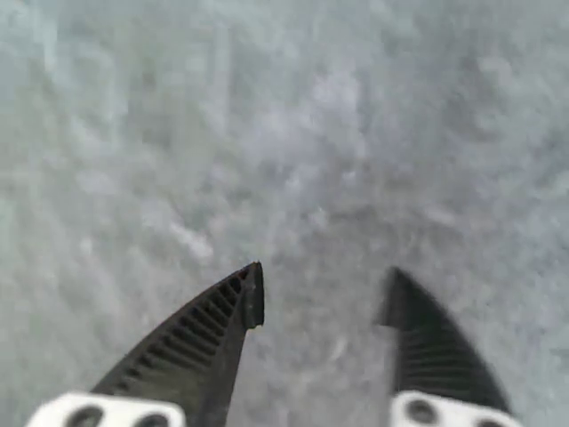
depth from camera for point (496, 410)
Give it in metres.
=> Estimated at 0.076m.
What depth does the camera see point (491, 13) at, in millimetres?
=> Looks like 197mm.
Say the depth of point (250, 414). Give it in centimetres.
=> 20.4cm.
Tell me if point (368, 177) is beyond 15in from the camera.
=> Nope.
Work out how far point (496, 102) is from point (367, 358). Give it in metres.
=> Best guess: 0.146m.
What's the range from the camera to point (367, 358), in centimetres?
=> Point (367, 358) sits about 21.0cm away.
